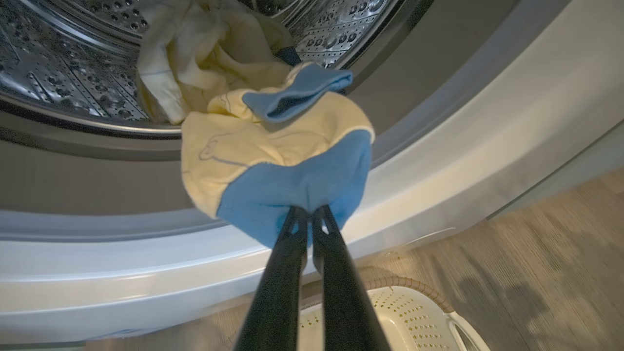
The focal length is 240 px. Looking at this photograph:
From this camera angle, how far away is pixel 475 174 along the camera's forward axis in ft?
0.517

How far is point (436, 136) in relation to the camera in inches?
4.90

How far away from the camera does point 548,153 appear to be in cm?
13.8

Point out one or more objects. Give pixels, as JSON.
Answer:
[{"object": "washing machine", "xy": [146, 273]}, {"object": "steel drum", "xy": [63, 63]}, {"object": "pale yellow garment", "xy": [273, 141]}]

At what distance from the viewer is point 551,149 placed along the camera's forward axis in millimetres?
135

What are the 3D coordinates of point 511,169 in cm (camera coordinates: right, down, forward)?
(12.8, -0.2, 14.7)

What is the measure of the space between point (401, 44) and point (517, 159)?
0.347ft

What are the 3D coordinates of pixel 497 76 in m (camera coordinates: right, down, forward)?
(0.078, -0.040, 0.095)

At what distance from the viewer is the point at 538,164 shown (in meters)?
0.147

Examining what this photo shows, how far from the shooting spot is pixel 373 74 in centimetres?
12.3

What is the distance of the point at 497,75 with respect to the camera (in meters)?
0.095

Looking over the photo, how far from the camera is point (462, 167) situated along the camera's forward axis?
0.519ft
